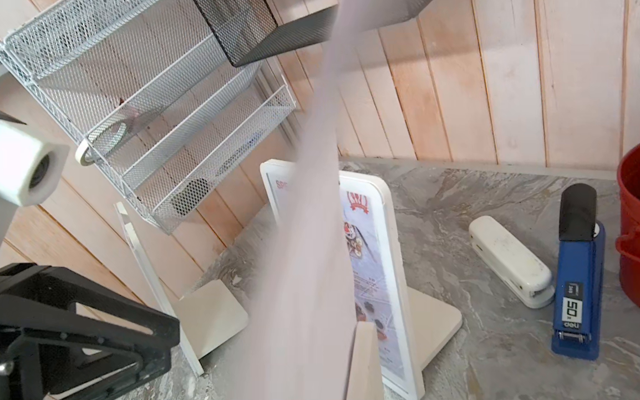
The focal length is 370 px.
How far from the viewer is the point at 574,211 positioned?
365 millimetres

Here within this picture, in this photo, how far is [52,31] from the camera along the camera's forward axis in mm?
494

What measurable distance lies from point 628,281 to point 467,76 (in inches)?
11.99

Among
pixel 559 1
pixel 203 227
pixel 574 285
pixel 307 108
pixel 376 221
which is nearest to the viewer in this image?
pixel 376 221

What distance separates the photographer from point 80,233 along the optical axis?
600 mm

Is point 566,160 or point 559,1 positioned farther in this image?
point 566,160

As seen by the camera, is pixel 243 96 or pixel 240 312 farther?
pixel 243 96

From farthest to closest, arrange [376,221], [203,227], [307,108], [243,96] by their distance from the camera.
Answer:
[307,108] → [203,227] → [243,96] → [376,221]

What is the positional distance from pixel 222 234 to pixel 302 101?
12.12 inches

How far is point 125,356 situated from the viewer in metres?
0.180

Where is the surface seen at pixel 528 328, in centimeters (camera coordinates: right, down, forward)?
(20.0, 11.7, 36.2)

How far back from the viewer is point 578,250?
13.63 inches

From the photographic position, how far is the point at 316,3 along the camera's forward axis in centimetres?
60.8

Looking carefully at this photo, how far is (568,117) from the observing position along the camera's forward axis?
47.8 centimetres

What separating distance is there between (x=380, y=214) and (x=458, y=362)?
0.632 ft

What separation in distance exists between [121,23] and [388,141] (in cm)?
45.5

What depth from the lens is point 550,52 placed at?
45.0 centimetres

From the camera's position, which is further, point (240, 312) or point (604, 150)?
point (240, 312)

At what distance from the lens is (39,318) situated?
0.497 feet

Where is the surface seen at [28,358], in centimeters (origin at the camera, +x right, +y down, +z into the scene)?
(-12.9, 6.5, 15.2)

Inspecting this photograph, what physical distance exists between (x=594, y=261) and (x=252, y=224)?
0.562m

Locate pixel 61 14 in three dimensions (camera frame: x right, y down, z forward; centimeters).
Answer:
(-34.5, -22.8, 49.5)

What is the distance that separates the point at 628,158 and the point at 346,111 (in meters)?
0.471
